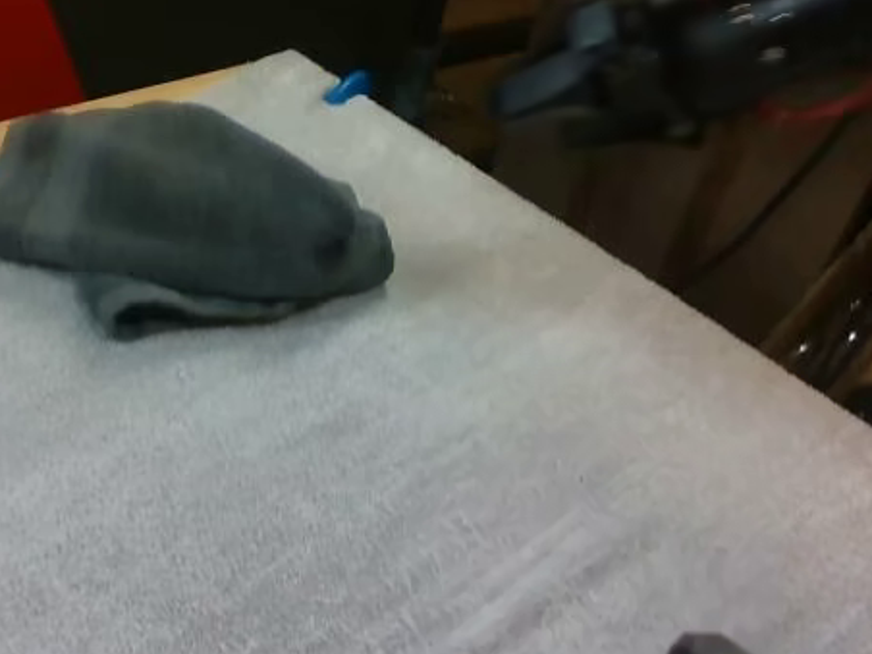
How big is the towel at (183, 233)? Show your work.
Real size ≈ 20.1 cm
Edges: (9, 132), (307, 306)
Size in pixels = √((307 − 9)² + (306 − 132)²) = 345 px
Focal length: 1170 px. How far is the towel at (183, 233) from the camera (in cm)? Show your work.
Distance = focal length × real size / size in pixels = 1170 × 20.1 / 345 = 68.2 cm
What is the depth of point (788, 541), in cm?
60.3
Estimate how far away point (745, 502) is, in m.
0.620
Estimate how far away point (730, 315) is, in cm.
149.6
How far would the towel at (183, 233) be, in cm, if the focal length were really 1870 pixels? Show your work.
Distance = focal length × real size / size in pixels = 1870 × 20.1 / 345 = 108.9 cm
